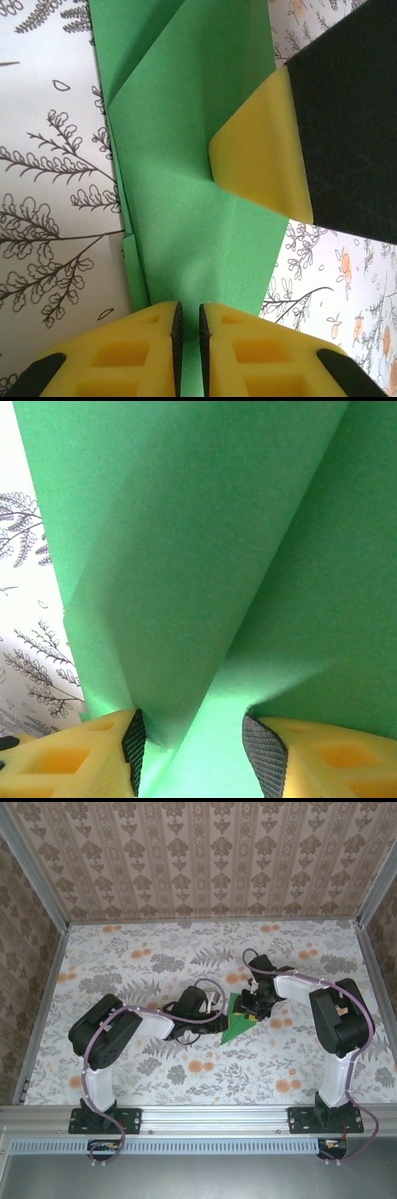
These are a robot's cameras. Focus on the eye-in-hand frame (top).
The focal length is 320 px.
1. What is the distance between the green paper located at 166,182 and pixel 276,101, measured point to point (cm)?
approx 4.2cm
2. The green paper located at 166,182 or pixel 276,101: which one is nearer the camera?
That would be pixel 276,101.
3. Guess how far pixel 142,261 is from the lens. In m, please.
0.094m from the camera.
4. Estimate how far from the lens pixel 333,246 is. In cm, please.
The camera is 19.5cm from pixel 333,246.
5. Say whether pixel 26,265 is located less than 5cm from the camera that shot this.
no
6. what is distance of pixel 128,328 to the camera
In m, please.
It's about 0.073m away.
